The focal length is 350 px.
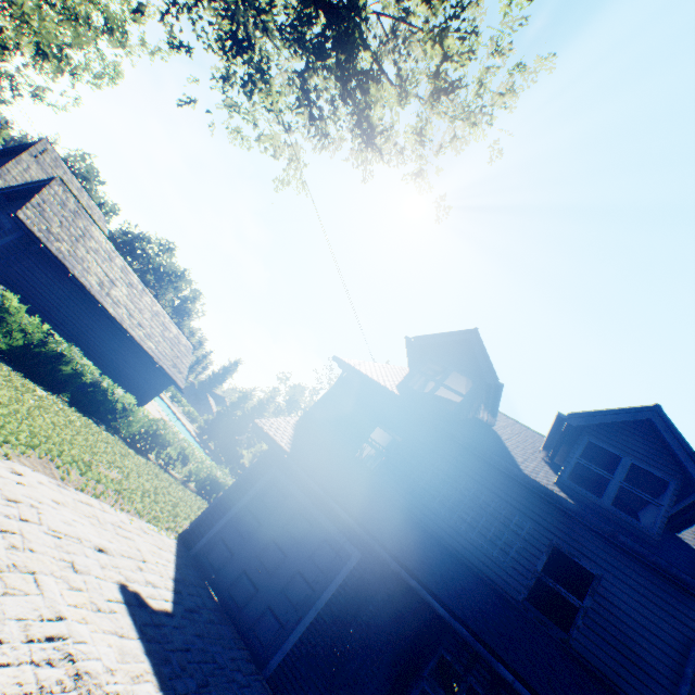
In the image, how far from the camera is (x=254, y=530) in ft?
30.2

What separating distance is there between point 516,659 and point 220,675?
16.4 ft

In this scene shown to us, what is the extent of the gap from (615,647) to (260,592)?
727 cm

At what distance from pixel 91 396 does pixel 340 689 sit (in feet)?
49.0

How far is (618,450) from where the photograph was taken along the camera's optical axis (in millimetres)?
8859

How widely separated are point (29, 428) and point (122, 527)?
3.56 m

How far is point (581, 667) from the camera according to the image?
248 inches

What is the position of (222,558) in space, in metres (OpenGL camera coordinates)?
(-3.21, -5.41, -8.90)

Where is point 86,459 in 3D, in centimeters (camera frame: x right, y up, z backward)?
(-696, -299, -926)

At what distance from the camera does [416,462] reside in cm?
948

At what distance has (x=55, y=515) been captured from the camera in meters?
5.55

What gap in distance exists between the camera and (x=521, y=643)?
6234 millimetres

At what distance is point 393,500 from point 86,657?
6.52 metres

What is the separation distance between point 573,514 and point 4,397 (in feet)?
45.2

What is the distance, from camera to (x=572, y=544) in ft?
24.9

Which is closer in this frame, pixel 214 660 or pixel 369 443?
pixel 214 660

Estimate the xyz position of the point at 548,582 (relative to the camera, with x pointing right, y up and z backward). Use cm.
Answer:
(423, -493, -729)

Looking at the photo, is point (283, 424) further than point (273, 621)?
Yes

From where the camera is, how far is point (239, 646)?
7.34 m

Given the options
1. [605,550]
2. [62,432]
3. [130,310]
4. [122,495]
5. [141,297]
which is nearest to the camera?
[605,550]

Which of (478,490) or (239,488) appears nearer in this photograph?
(478,490)

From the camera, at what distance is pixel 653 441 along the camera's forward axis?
8828mm

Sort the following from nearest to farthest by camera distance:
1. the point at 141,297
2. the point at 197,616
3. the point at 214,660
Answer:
the point at 214,660
the point at 197,616
the point at 141,297
